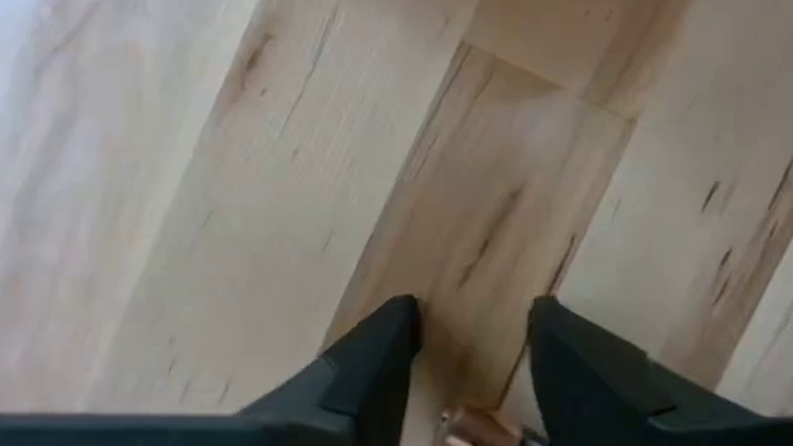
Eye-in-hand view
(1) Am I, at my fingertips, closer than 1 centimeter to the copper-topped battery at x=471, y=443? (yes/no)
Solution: no
